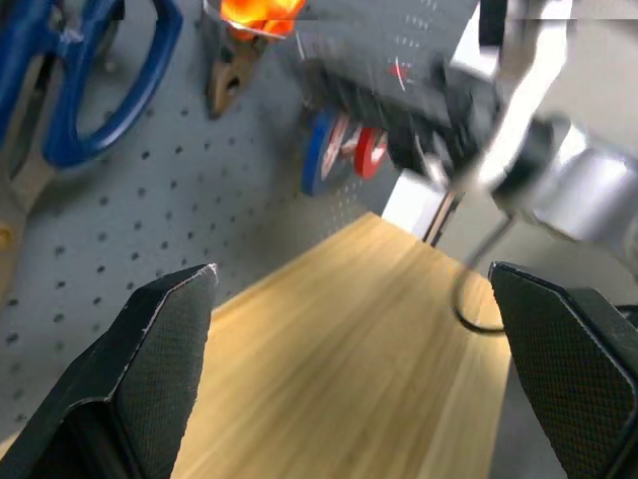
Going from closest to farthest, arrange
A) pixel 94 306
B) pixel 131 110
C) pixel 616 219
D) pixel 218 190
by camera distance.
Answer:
pixel 131 110
pixel 616 219
pixel 94 306
pixel 218 190

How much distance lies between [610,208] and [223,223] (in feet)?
0.88

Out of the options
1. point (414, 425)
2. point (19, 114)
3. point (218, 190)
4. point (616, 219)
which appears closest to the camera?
point (19, 114)

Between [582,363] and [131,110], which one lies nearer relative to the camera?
[582,363]

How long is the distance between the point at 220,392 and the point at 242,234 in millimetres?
140

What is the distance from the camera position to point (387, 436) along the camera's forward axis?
1.128ft

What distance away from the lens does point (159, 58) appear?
157 mm

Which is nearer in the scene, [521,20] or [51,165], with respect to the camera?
[51,165]

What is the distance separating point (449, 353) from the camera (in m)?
0.46

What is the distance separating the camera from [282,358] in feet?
1.23

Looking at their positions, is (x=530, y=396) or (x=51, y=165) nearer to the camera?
(x=530, y=396)

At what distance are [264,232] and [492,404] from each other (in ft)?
0.98

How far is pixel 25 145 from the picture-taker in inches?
5.10

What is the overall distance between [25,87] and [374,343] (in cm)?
38.3

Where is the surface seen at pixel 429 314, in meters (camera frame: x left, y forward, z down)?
(-0.142, 0.515, 0.097)

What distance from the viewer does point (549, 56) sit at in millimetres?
175

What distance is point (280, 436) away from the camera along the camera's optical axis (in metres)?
0.31

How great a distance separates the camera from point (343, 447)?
32.3 cm

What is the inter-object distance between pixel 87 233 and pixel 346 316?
297 millimetres

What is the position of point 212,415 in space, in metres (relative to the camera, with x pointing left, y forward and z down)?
(0.084, 0.308, 0.138)

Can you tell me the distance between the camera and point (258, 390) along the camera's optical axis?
1.117 feet

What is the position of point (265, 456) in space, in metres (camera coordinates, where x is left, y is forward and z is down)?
(0.040, 0.296, 0.163)

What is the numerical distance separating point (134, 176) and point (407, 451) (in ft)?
1.00
